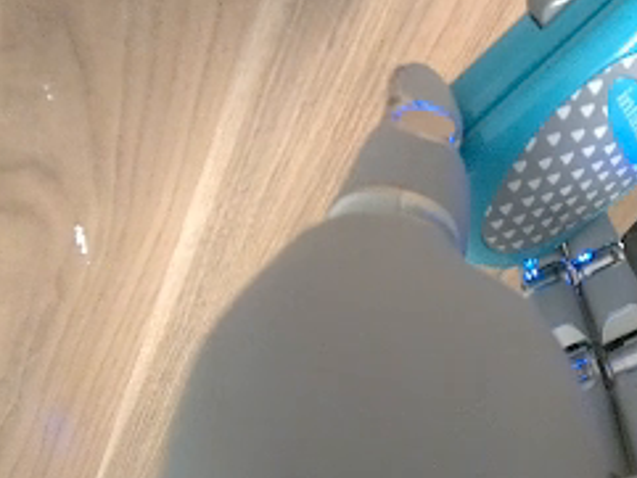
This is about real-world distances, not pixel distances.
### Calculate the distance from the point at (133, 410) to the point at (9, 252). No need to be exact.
189 mm.

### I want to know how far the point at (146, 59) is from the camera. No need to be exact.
261 mm.

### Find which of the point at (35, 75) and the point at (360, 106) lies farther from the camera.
The point at (360, 106).

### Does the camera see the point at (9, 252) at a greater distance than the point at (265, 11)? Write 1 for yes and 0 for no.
1

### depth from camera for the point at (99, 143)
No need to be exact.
283 mm.

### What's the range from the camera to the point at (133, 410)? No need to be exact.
465 mm.

